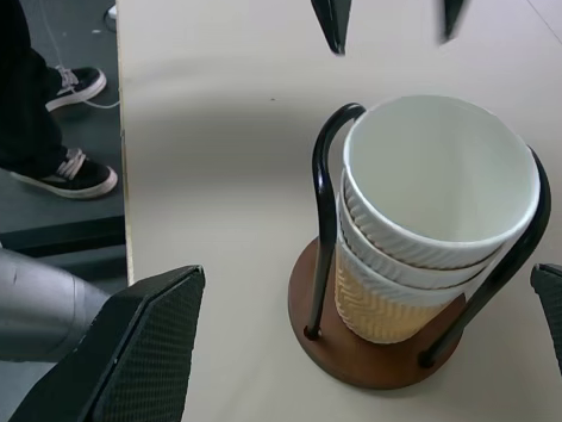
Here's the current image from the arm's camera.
Which direction on screen, down or up, brings the holder at <363, 364> to the cup at <442, 181>? -> up
Does the cup at <442, 181> have a width smaller than 40mm? (Y/N) -> N.
Which horizontal direction must the cup at <442, 181> itself travel to be centred in the picture? -> left
